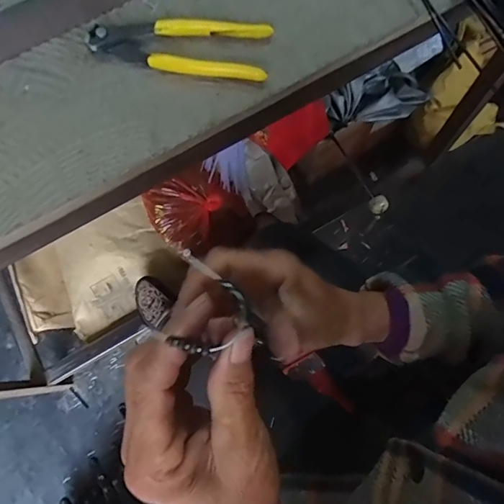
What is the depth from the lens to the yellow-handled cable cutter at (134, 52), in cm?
36.1
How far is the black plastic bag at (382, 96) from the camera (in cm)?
94.9
